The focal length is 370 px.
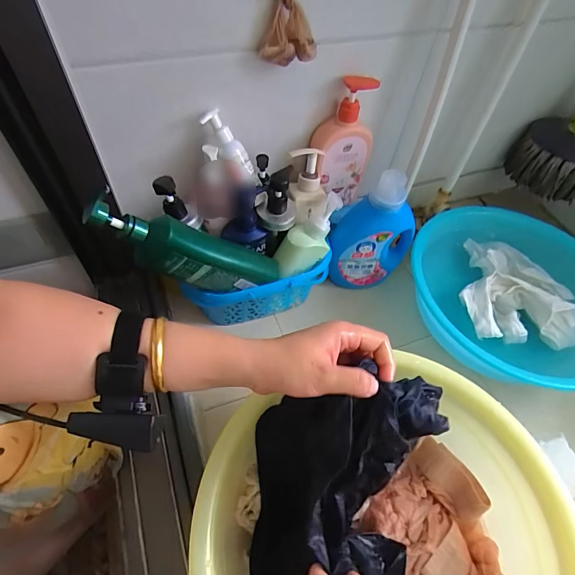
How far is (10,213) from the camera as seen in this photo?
0.52 meters

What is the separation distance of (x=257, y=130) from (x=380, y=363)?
0.41 meters

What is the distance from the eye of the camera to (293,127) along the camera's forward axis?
0.57 meters

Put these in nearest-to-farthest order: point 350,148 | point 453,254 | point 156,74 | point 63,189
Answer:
1. point 156,74
2. point 63,189
3. point 350,148
4. point 453,254

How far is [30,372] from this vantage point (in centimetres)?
27.3

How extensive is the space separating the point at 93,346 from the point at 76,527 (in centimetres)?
50.9

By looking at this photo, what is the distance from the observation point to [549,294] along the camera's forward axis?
2.206 feet

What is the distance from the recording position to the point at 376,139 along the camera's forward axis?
2.315ft

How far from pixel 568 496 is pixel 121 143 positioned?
0.66 metres

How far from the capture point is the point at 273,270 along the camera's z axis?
1.926 ft

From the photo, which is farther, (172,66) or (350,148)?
(350,148)

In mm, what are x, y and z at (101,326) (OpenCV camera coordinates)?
(-144, 30, 289)

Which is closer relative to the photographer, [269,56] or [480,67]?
[269,56]

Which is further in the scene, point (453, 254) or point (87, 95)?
point (453, 254)

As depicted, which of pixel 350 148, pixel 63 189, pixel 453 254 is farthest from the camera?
pixel 453 254

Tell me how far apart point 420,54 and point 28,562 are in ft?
3.24

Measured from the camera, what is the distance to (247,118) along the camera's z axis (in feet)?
1.80

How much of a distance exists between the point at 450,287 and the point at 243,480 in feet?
1.59

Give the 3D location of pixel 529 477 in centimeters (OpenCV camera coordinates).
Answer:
(26.3, 20.7, 40.9)

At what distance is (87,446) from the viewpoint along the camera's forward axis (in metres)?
0.44

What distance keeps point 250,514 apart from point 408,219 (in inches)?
19.07

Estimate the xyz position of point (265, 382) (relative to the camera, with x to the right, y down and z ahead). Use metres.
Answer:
(-0.018, 0.076, 0.298)

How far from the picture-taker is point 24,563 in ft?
1.86
